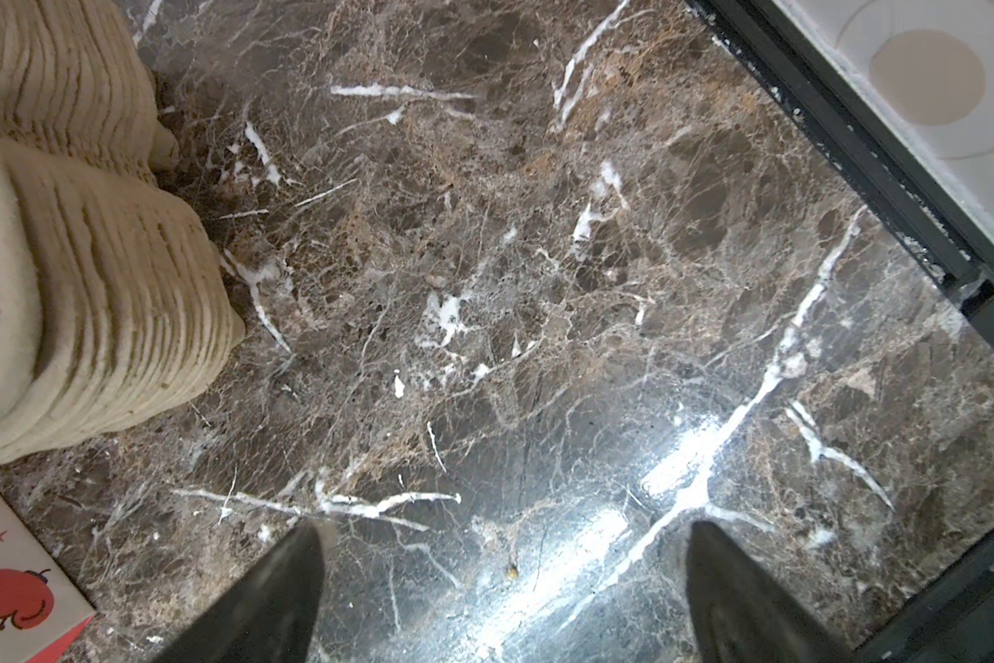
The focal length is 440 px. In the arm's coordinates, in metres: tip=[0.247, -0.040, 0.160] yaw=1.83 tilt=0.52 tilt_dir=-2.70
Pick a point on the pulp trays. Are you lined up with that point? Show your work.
Pulp trays: pixel (77, 287)
Where the gripper would land: (532, 408)
Gap right in the image ≈ -0.150 m
Gap up in the image ≈ 0.054 m
Image right, in the arm's axes = (cos(yaw), sin(yaw)) = (cos(1.83), sin(1.83)) = (-0.256, 0.967)
Image up, in the arm's axes = (-sin(yaw), cos(yaw)) = (-0.967, -0.256)
Move = gap right * image right + gap up * image up = -0.150 * (-0.256, 0.967) + 0.054 * (-0.967, -0.256) = (-0.014, -0.159) m
Target = tip + move = (0.247, -0.040) + (-0.014, -0.159) = (0.233, -0.199) m
Distance to move = sqrt((-0.014)^2 + (-0.159)^2) = 0.160 m
Lined up (within 0.02 m)? 0.160 >= 0.02, so no
